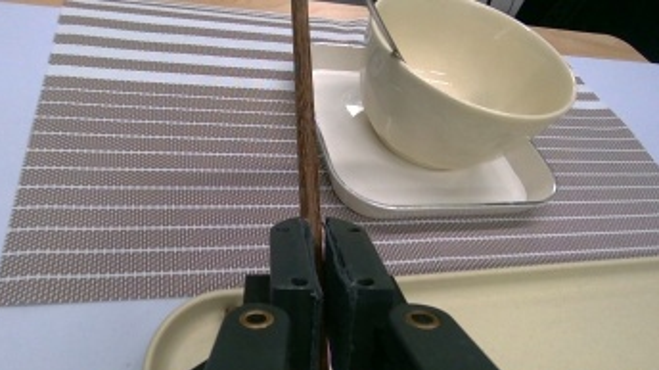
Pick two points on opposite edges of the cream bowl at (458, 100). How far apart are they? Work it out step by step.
Real size: about 11.6 cm
Opposite edges: (361, 84), (573, 84)
Size in the image = 573 - 361 = 212 px
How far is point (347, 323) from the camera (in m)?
0.076
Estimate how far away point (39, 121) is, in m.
0.227
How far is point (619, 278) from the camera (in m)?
0.237
